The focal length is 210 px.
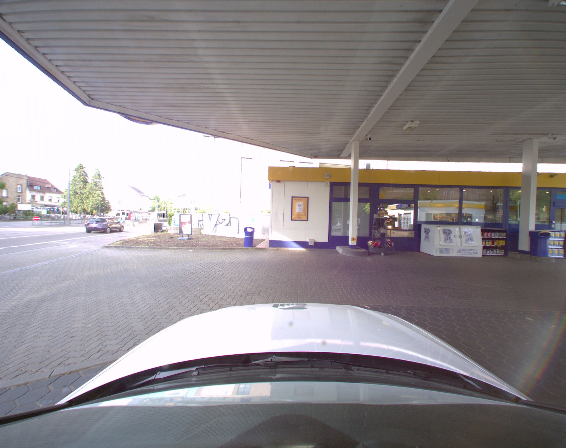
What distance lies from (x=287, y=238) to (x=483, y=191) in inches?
392

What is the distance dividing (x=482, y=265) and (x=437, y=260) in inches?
47.9

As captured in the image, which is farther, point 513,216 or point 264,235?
point 264,235

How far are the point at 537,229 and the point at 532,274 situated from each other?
4312mm

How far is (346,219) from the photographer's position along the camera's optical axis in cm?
939

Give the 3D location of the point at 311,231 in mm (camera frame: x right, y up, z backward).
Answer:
(1084, -400, -9369)

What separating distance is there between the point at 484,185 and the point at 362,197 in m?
5.12

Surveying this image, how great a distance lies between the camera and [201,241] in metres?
11.7

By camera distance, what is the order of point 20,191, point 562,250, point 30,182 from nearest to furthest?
1. point 562,250
2. point 20,191
3. point 30,182

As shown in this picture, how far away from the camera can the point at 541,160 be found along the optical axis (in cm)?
1045

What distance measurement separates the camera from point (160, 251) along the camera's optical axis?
958 centimetres

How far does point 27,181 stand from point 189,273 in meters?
92.9

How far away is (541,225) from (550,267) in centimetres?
355

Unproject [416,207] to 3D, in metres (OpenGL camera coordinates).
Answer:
(5.61, 0.64, -9.20)

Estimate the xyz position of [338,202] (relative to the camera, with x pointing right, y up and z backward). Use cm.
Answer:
(228, 87, -938)

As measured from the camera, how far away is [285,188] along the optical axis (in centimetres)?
935

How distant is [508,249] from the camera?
29.9 feet

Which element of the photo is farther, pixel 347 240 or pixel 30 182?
pixel 30 182

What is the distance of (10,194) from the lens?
58.1m

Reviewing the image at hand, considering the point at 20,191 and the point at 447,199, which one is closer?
the point at 447,199

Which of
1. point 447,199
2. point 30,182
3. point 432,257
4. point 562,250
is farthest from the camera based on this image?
point 30,182

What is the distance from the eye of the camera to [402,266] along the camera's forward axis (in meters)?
6.63

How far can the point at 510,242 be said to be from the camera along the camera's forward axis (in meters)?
9.09
